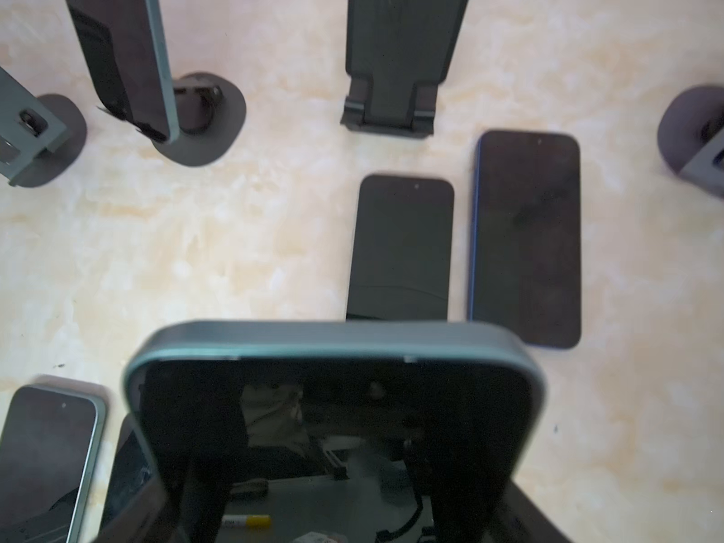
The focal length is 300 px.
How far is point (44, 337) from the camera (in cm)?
23.9
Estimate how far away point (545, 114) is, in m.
0.240
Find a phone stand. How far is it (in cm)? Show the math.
Location: (401, 40)
Edges: (346, 62), (448, 69)
Apparent size = sqrt((448 - 346)**2 + (69 - 62)**2) = 102 px
Real size ~ 6.7 cm
Depth = focal length * real size / apparent size = 300 * 6.7 / 102 = 19.7 cm
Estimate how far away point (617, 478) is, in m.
0.190
